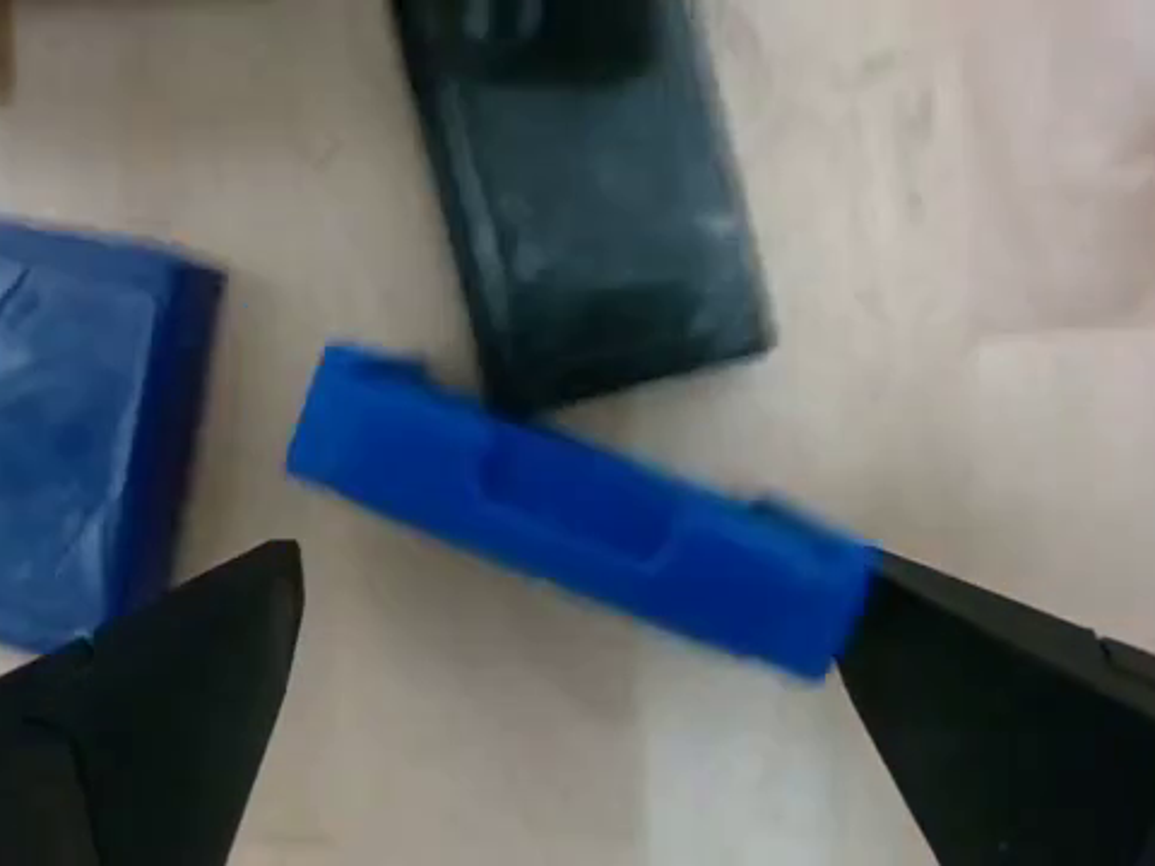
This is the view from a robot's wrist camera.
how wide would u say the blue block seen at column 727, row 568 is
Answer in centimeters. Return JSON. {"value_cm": 1.5}
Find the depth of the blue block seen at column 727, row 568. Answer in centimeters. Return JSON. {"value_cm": 8.3}
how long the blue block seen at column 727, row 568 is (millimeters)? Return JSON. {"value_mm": 63}
